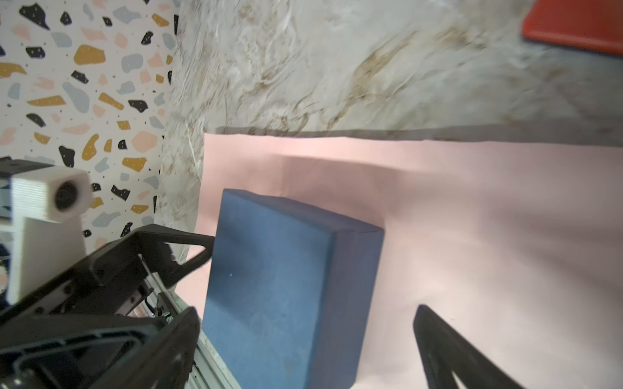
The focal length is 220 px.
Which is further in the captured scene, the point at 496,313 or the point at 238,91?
the point at 238,91

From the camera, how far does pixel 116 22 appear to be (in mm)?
551

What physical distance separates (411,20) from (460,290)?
7.50 inches

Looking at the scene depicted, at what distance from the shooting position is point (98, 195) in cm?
57.4

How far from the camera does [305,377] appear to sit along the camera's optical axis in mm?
124

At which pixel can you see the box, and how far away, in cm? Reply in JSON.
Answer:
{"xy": [286, 286], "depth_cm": 13.8}

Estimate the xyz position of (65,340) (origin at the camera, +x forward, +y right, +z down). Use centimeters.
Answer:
(12.2, -13.5, 7.7)

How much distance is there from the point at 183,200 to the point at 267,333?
41.1cm

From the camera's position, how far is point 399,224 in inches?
6.59

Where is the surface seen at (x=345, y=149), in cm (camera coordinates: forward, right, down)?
(20.5, 3.6, -3.8)

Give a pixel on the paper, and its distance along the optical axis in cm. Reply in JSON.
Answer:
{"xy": [488, 236], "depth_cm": 13.2}

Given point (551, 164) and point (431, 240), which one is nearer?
point (551, 164)

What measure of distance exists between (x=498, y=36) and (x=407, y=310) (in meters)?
0.180

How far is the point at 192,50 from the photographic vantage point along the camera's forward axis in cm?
49.7

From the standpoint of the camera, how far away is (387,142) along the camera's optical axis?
0.586 ft

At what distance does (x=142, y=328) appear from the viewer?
0.129 m

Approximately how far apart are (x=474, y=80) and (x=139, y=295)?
33.0 centimetres

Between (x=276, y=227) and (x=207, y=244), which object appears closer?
(x=276, y=227)

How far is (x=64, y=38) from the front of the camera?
19.54 inches
